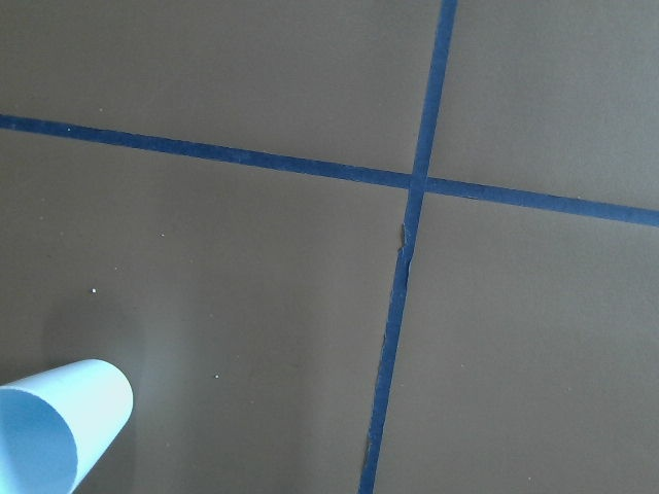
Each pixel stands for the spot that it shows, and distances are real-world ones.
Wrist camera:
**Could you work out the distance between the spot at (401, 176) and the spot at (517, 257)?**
95 millimetres

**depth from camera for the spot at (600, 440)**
324 millimetres

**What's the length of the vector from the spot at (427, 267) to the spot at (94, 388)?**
231 millimetres

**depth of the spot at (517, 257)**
319 millimetres

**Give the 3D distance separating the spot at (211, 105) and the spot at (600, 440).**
352 millimetres

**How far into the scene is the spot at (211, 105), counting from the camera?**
327 millimetres

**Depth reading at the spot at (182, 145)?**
330 millimetres

